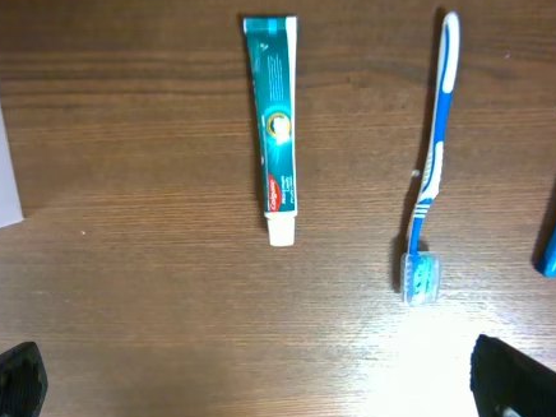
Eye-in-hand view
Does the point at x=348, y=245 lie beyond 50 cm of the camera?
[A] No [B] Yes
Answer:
[A] No
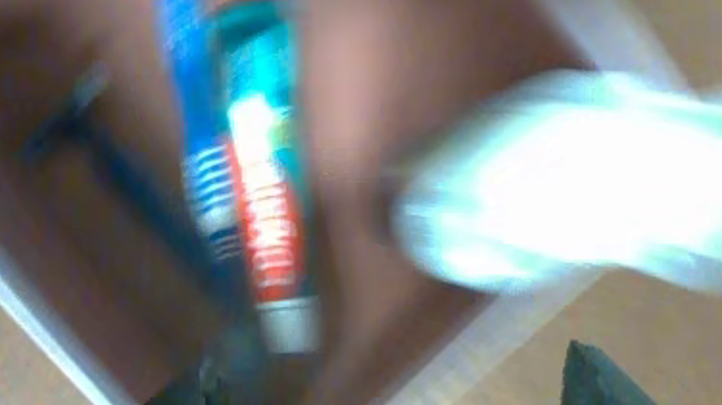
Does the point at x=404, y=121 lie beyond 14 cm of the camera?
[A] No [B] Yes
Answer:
[B] Yes
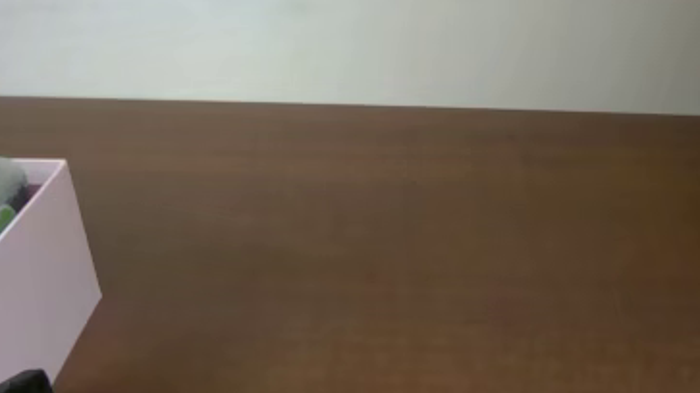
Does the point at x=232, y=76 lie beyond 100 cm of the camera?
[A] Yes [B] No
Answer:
[B] No
